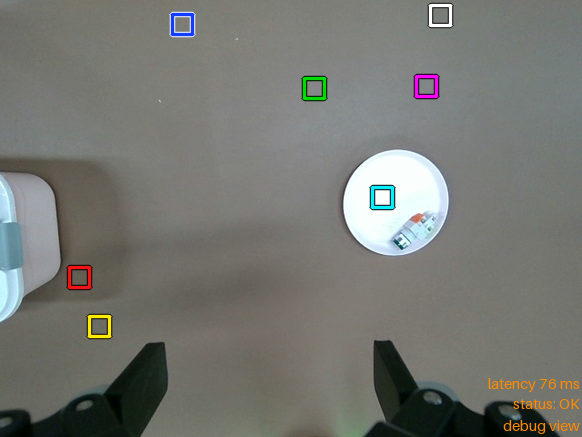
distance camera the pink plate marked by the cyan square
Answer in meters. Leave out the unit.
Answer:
0.625
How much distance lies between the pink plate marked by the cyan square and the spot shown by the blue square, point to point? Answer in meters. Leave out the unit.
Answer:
0.449
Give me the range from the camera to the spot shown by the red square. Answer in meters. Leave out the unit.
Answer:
0.642
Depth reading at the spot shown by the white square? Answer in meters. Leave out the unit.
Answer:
0.587
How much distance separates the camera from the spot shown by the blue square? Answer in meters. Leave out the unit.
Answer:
0.583
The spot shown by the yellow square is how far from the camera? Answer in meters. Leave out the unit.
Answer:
0.656
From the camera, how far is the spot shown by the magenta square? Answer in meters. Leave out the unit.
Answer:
0.604
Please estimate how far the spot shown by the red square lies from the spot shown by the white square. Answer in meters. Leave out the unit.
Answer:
0.785
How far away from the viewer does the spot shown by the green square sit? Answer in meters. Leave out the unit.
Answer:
0.601
